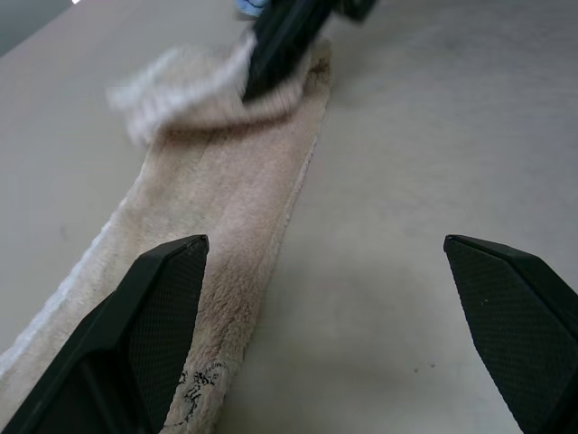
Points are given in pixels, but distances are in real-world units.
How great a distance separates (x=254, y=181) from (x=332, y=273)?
2.79 inches

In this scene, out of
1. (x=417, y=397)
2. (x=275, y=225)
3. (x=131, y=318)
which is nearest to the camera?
(x=131, y=318)

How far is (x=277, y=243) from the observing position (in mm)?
182

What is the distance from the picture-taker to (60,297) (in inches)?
7.13

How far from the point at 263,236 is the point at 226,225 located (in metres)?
0.022

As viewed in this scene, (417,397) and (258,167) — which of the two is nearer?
(417,397)

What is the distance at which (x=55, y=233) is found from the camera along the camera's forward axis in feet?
0.737

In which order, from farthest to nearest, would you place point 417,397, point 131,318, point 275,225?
point 275,225
point 417,397
point 131,318

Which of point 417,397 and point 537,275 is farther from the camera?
point 417,397

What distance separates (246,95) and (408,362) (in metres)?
0.161

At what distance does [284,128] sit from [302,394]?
15.2cm

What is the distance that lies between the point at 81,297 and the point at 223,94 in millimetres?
133

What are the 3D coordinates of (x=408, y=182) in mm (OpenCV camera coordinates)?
(65, -19, 198)

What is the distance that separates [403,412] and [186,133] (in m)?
0.193

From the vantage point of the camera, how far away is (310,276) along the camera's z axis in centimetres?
17.5

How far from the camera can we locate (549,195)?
0.177m

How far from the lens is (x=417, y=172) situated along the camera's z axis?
0.201m

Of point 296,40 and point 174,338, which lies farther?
point 296,40

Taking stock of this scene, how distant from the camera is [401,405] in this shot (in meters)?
0.132

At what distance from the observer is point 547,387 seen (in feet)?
0.210

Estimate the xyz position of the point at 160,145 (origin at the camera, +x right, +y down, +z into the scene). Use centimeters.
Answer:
(-8.2, -4.5, 22.4)

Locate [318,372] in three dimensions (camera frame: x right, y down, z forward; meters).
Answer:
(0.011, 0.064, 0.147)

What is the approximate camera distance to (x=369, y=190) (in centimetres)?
20.0
